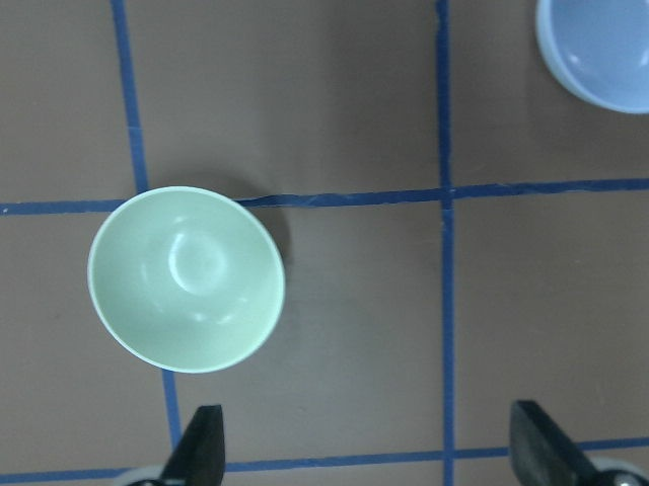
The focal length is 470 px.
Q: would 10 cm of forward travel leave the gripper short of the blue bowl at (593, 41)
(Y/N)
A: Y
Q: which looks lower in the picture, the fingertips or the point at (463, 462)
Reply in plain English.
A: In the picture, the point at (463, 462) appears lower than the fingertips.
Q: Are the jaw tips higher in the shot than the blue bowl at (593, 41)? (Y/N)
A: N.
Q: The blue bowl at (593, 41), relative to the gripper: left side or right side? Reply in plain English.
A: The blue bowl at (593, 41) lies to the gripper's right.
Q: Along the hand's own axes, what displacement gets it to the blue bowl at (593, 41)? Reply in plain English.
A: Measured from the fingertips in the tool frame, the blue bowl at (593, 41) lies 18.7 cm to the right, 18.9 cm up and 21.8 cm forward.
